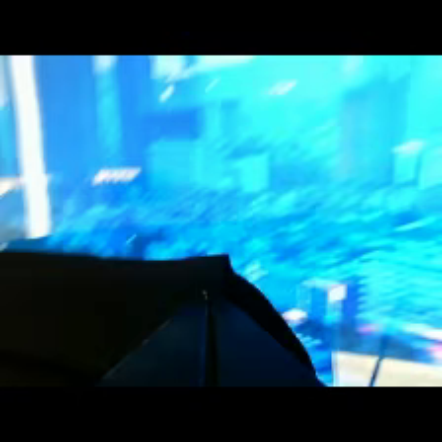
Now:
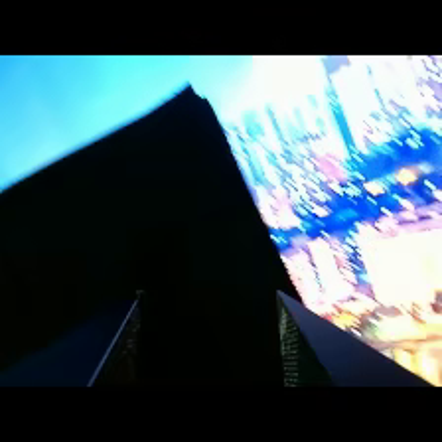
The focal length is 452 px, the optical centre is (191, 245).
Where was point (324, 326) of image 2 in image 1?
on the gripper
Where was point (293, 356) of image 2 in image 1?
on the gripper
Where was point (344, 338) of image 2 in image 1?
on the gripper
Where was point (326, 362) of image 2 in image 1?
on the gripper
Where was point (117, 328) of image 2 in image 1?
on the gripper
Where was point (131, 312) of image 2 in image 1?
on the gripper
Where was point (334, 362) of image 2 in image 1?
on the gripper
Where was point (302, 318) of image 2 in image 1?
on the gripper
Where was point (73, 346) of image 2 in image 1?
on the gripper
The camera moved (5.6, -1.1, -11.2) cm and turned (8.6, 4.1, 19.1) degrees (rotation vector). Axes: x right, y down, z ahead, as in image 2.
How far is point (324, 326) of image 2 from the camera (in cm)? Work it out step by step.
Same point in image 1: it moves with the camera, so can't triangulate
Estimated depth ≈ 13.5 cm
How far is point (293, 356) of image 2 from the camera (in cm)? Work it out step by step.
Same point in image 1: it moves with the camera, so can't triangulate
Estimated depth ≈ 14.8 cm
